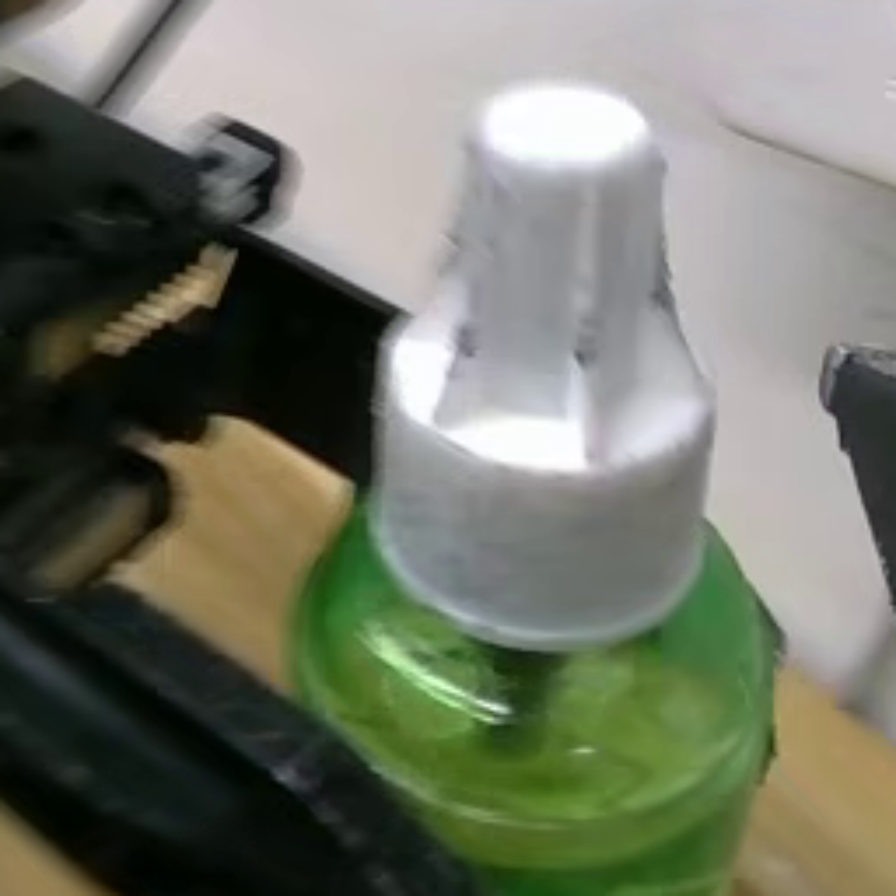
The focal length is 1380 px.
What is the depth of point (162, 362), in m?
0.174
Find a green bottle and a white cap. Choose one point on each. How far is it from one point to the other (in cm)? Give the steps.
Green bottle: at (530, 631), depth ≈ 10.8 cm
White cap: at (544, 400), depth ≈ 10.3 cm
Offset in the image plane ≈ 1.9 cm
Depth offset = 10.8 - 10.3 = 0.5 cm
Straight-line distance = √(offset in the image plane² + depth offset²) = √(1.9² + 0.5²) = 2.0 cm
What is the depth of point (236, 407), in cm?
18.5
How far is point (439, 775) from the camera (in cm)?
11.2
